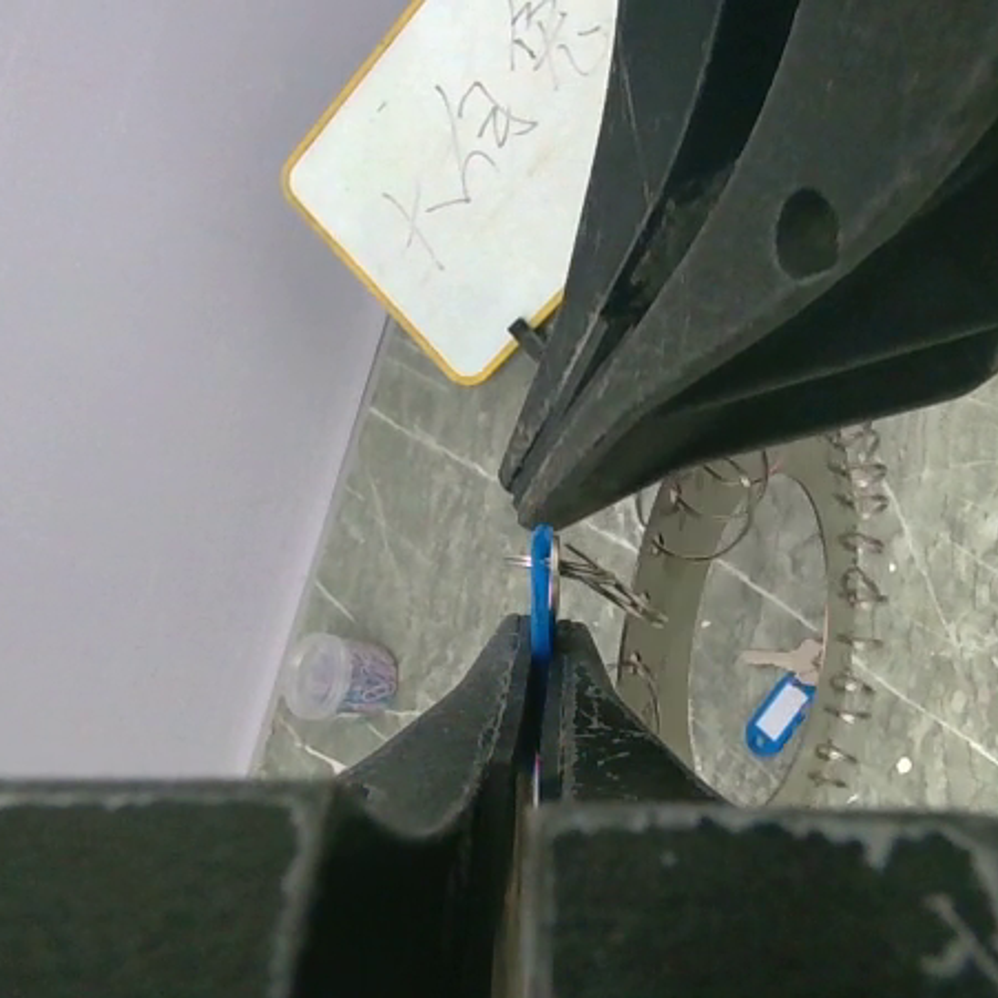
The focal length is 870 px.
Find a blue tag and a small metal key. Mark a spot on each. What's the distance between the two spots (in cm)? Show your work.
Blue tag: pixel (777, 718), depth: about 45.3 cm
Small metal key: pixel (802, 662), depth: about 45.3 cm
Difference across the image: about 3.2 cm
Depth difference = 45.3 - 45.3 = 0.0 cm
Straight-line distance = sqrt(difference across the image^2 + depth difference^2) = sqrt(3.2^2 + 0.0^2) = 3.2 cm
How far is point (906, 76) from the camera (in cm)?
6.7
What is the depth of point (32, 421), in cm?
55.6
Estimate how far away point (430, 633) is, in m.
0.62
